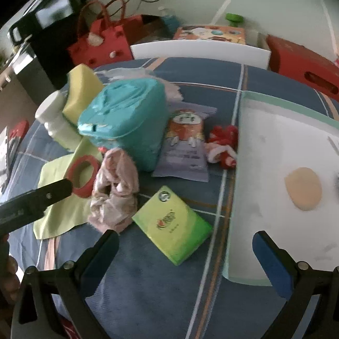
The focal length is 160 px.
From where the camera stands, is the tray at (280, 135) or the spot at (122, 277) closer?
spot at (122, 277)

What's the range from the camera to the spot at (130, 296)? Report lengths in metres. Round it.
0.12

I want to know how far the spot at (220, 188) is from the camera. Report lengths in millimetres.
164

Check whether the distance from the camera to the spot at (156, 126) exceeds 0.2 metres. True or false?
false

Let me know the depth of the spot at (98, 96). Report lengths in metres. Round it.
0.15

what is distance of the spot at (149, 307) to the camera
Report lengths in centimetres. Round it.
12

